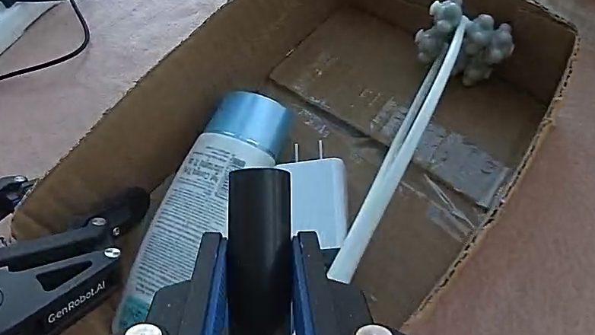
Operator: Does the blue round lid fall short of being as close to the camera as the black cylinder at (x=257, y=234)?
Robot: yes
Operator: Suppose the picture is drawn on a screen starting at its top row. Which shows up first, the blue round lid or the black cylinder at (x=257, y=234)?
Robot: the blue round lid
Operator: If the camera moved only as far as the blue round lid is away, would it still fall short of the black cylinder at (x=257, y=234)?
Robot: no
